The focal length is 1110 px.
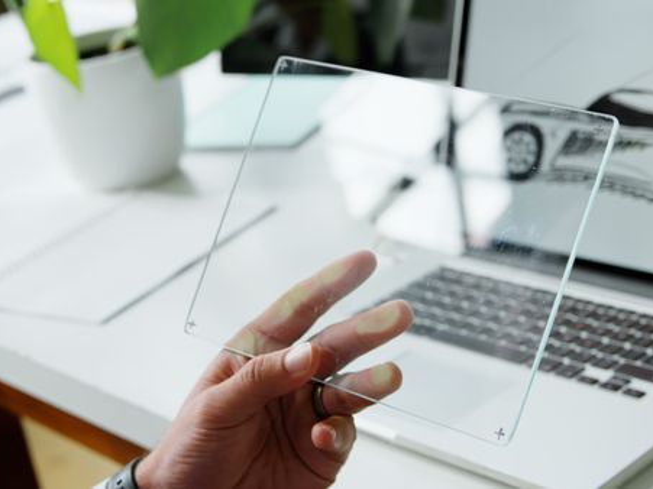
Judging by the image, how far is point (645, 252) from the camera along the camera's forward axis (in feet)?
3.04

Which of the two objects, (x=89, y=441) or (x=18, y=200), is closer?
(x=89, y=441)

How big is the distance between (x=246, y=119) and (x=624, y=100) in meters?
0.51

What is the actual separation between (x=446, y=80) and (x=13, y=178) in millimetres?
502

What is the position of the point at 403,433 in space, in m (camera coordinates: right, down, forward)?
(0.05, 0.13, 0.78)

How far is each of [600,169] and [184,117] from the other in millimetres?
615

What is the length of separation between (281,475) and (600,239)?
0.35 meters

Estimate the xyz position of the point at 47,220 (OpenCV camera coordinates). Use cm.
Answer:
(-29, -2, 117)

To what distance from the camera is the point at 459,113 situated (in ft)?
2.84

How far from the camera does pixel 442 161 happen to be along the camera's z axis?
87cm

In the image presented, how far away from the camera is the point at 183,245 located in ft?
3.57

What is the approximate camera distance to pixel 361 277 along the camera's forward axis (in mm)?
802

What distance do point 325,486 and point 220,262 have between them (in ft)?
0.78

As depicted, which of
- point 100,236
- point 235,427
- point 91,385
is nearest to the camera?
point 235,427

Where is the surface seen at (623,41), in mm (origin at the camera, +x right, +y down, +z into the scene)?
(250, -172, 932)

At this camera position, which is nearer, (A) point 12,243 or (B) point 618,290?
(B) point 618,290

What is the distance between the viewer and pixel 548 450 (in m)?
0.75

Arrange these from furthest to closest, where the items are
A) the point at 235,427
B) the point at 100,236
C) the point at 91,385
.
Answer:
the point at 100,236
the point at 91,385
the point at 235,427

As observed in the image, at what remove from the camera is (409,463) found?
778mm

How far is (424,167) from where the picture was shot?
885 mm

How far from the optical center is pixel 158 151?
3.95 ft

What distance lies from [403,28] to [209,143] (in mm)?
261
